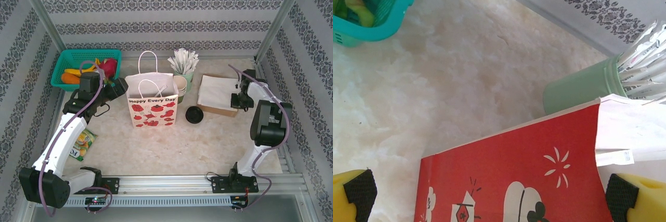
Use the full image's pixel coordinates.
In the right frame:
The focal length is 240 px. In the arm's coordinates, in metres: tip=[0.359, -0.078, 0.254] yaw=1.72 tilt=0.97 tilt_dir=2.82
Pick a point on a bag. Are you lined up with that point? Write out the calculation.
Bag: pixel (511, 185)
Going straight down, the gripper lands at: (379, 186)
Offset right in the picture ≈ 0.047 m
Offset up in the picture ≈ 0.000 m
Picture right, in the arm's axes = (cos(yaw), sin(yaw)) = (cos(1.72), sin(1.72)) = (-0.149, 0.989)
Picture up, in the arm's axes = (-sin(yaw), cos(yaw)) = (-0.989, -0.149)
Move = offset right × picture right + offset up × picture up = 0.047 × (-0.149, 0.989) + 0.000 × (-0.989, -0.149) = (-0.007, 0.046) m
Target = tip + move = (0.359, -0.078) + (-0.007, 0.046) = (0.352, -0.032) m
Length of the move = √((-0.007)² + 0.046²) = 0.047 m
Lined up (within 0.02 m)? 0.047 ≥ 0.02, so no
